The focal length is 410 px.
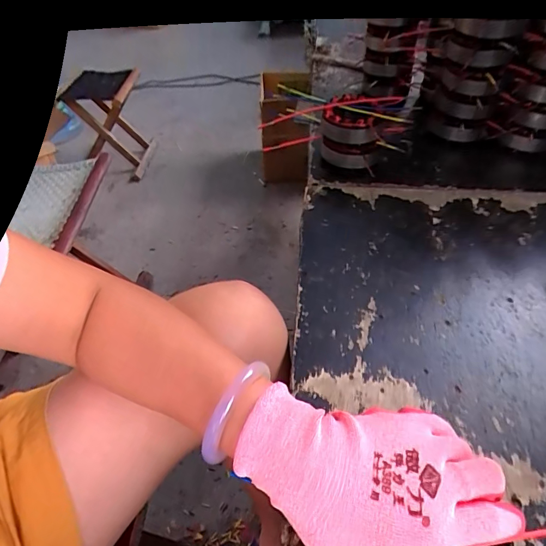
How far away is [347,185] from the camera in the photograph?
1.873 feet

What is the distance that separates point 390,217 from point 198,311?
297 millimetres

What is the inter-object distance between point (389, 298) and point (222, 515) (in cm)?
60.6

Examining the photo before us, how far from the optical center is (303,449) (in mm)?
226

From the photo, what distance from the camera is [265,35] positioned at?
8.419 feet

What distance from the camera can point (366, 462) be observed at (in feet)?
0.742

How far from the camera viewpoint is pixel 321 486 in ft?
0.714

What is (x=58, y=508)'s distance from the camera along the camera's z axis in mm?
352

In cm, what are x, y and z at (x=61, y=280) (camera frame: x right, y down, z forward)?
(-15.2, 0.5, 29.7)

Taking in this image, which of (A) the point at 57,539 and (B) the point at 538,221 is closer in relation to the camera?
(A) the point at 57,539

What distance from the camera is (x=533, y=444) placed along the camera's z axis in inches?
12.89

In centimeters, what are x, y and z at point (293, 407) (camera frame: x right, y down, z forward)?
(1.2, 8.0, 24.6)

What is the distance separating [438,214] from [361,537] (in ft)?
1.331

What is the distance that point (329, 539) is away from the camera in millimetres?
214

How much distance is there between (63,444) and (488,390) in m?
0.370

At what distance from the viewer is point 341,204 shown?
54.9 cm

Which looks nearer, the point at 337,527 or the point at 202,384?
the point at 337,527

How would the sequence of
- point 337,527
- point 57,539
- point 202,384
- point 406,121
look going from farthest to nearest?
point 406,121
point 57,539
point 202,384
point 337,527

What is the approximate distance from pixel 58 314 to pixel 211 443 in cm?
13.8

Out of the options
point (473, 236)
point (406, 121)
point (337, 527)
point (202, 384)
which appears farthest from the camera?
point (406, 121)

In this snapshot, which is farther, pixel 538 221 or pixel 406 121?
pixel 406 121

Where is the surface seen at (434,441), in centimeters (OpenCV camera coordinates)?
(9.7, 10.1, 24.8)
